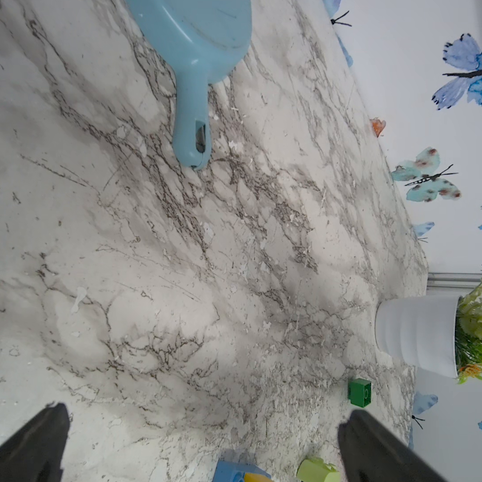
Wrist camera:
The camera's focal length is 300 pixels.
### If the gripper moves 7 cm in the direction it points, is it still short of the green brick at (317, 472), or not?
yes

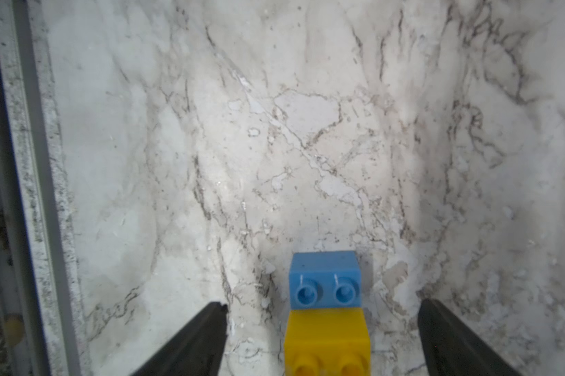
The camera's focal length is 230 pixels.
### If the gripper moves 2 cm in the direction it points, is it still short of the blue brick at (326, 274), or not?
no

